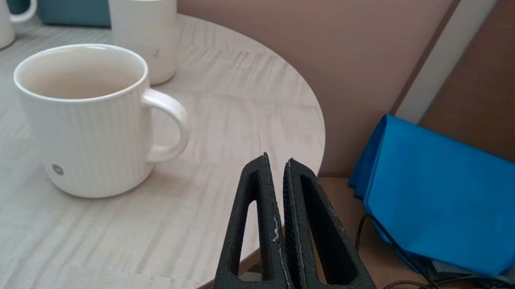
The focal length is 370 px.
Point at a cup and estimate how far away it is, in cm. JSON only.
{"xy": [84, 119], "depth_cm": 24.0}
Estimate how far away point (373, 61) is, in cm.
67.6
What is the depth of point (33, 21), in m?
0.535
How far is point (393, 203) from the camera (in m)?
0.618
